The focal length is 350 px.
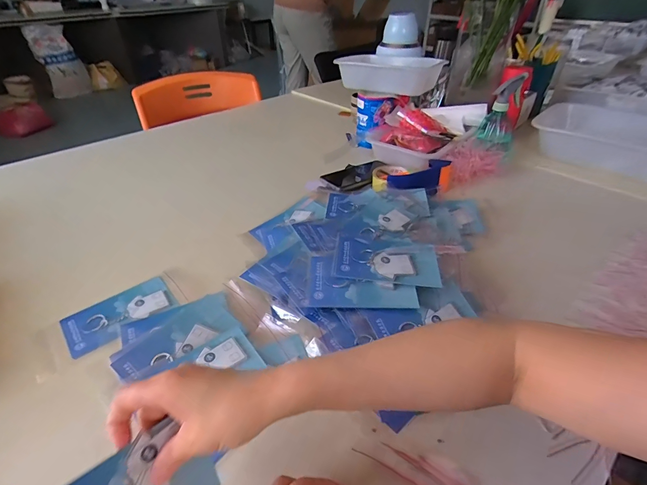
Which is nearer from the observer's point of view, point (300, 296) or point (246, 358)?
point (246, 358)

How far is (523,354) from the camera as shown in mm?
270

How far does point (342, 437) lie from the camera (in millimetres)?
346

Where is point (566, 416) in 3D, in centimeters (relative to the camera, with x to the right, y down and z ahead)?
(17.7, 12.7, 25.7)

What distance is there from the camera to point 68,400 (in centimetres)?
38.7

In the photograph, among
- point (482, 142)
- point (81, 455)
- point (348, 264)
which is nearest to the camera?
point (81, 455)

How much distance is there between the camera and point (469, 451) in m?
0.342

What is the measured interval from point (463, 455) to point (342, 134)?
92.9 centimetres

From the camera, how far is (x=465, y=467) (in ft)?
1.099

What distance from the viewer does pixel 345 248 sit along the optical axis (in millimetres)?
491

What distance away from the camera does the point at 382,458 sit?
13.30 inches

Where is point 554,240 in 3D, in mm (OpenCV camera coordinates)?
(398, -3, 611)

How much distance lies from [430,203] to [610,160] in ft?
1.476

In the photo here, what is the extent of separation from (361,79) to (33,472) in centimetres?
92.9

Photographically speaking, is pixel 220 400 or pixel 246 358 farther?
pixel 246 358

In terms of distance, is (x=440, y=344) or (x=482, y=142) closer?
(x=440, y=344)

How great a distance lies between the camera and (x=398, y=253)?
481 mm

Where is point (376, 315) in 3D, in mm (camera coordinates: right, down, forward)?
(65, 89, 430)

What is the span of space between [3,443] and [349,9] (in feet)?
8.919

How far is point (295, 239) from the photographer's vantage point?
560mm

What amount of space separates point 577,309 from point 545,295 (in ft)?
0.131

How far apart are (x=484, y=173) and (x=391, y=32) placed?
20.89 inches

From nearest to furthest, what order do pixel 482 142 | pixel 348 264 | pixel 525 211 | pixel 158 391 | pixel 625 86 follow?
pixel 158 391 → pixel 348 264 → pixel 525 211 → pixel 482 142 → pixel 625 86
